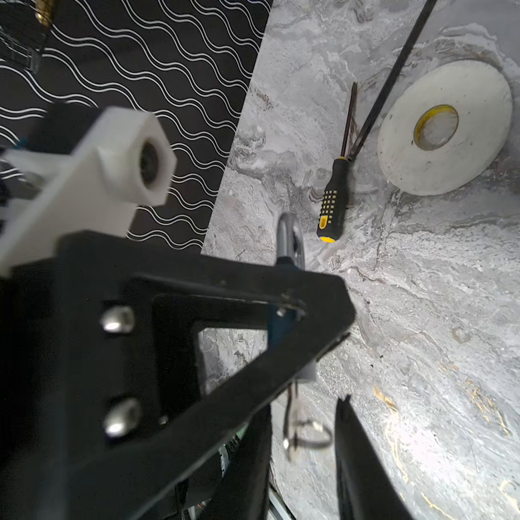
* **TCP vertical move in camera frame for the white tape roll at (x=446, y=125):** up
* **the white tape roll at (x=446, y=125) depth from viewpoint:** 0.28m
* **the white tape roll at (x=446, y=125) L/R:** right
